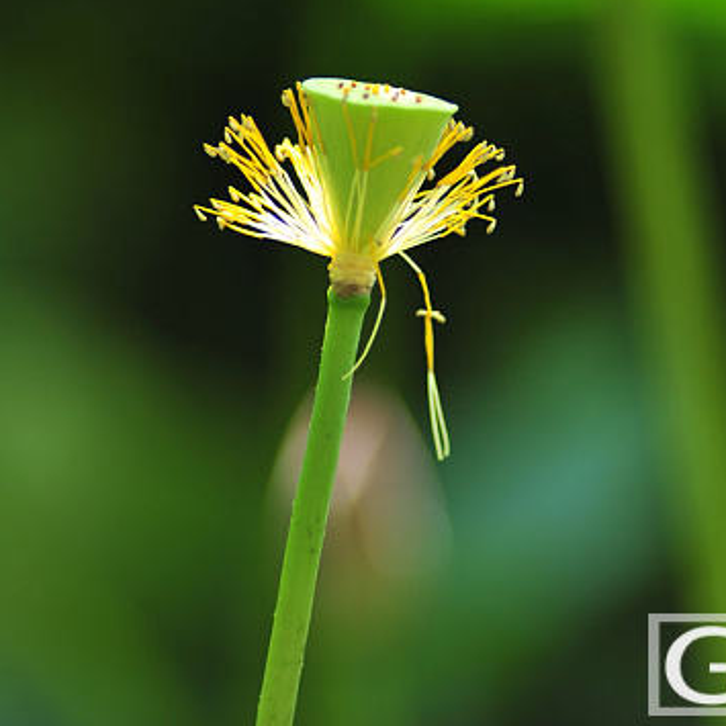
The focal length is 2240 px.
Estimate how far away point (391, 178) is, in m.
0.439
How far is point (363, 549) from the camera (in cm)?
71.2
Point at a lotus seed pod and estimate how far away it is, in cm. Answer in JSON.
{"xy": [371, 156], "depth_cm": 43.6}
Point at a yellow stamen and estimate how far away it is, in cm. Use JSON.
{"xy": [428, 352], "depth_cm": 49.9}
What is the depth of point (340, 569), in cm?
72.3
